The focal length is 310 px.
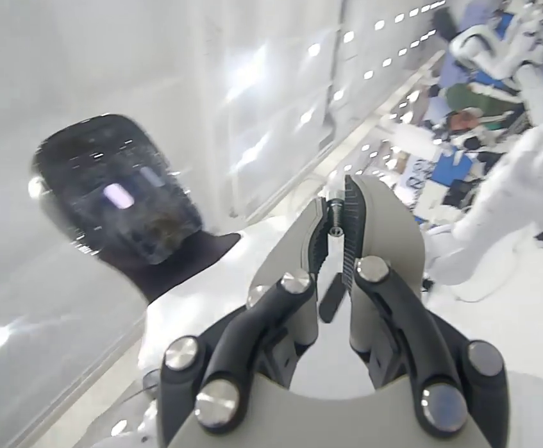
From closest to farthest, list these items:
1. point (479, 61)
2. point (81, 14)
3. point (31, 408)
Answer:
point (479, 61), point (81, 14), point (31, 408)

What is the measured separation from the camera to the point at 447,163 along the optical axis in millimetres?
3603

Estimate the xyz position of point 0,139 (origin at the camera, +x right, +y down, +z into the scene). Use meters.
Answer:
(-2.543, -0.794, 3.087)

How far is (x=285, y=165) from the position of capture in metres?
6.020

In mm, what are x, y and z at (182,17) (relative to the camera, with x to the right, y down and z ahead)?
(-1034, -2402, 3502)

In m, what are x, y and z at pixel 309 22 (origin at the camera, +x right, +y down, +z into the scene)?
(0.636, -3.310, 4.682)

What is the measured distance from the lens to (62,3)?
282.1cm

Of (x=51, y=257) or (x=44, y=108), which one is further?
(x=51, y=257)

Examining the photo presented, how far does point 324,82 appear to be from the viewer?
5478 mm

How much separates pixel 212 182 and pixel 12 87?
2612mm

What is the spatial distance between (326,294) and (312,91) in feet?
18.906

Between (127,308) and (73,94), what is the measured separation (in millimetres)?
3063

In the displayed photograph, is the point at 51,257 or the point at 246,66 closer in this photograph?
the point at 51,257

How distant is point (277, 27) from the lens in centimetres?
438.2

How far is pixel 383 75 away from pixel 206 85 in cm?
455.3

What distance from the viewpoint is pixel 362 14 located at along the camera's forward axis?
17.128ft

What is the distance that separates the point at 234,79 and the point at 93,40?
72.11 inches

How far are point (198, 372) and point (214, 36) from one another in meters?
4.615

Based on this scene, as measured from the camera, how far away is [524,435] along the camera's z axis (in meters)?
0.313

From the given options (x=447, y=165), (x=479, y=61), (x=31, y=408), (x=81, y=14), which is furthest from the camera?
(x=31, y=408)

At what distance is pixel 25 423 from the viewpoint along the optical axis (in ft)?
15.334

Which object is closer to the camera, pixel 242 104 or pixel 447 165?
pixel 447 165

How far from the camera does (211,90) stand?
4.261 m
